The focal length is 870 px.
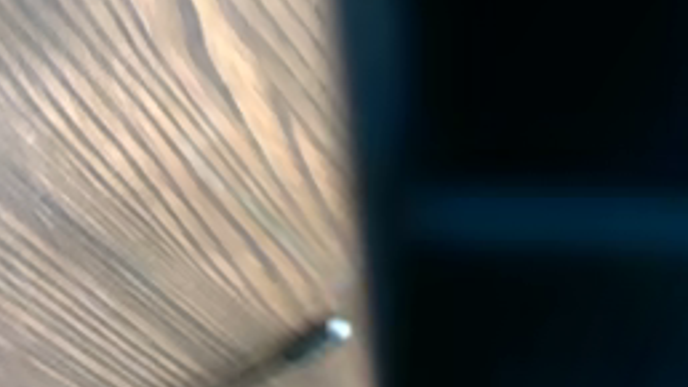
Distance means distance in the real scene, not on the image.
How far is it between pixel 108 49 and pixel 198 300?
0.120 metres

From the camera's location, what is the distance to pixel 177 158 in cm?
29.8

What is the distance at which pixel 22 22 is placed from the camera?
23.9 centimetres

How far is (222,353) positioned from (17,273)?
0.108m

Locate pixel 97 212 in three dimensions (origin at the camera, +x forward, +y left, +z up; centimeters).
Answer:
(29.2, 7.6, -0.5)

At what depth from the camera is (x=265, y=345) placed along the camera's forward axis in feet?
1.280

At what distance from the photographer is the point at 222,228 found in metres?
0.330

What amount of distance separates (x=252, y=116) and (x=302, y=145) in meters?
0.029

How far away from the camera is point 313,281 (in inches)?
15.11

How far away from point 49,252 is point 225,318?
0.089 meters

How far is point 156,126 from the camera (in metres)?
0.285

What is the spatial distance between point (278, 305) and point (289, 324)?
17mm

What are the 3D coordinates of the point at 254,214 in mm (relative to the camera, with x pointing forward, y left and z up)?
(337, 32, -7)

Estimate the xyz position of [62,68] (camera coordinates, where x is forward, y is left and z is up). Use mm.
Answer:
(254, 76, 36)

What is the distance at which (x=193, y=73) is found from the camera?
11.04 inches

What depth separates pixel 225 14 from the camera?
0.896ft

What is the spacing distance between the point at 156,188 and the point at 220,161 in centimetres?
2.3

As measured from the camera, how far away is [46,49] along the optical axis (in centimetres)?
24.7
